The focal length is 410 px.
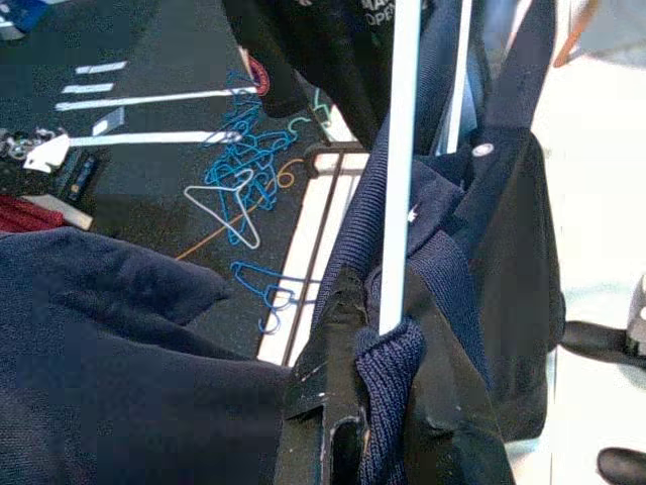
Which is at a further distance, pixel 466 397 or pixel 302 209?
pixel 302 209

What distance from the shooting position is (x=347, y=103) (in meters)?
0.712

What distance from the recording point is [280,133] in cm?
122.3

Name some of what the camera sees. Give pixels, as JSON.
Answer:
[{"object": "pale bar", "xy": [402, 162]}]

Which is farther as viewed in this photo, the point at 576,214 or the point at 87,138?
the point at 87,138

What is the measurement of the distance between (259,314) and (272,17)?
662mm

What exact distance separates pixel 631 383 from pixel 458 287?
0.848 meters

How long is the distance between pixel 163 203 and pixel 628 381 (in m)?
1.232

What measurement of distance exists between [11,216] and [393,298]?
3.914 feet

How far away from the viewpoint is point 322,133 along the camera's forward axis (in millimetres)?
1007

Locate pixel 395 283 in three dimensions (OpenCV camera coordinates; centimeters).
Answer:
(1.2, 0.7, 6.8)

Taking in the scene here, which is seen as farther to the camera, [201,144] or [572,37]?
[201,144]

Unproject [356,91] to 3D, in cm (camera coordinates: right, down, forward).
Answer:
(5.3, -24.9, 67.2)

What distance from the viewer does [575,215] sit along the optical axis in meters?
0.895

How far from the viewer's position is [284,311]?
3.239 ft

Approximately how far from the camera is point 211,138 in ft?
4.303

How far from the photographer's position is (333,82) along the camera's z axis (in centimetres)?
66.9

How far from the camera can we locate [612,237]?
2.794ft
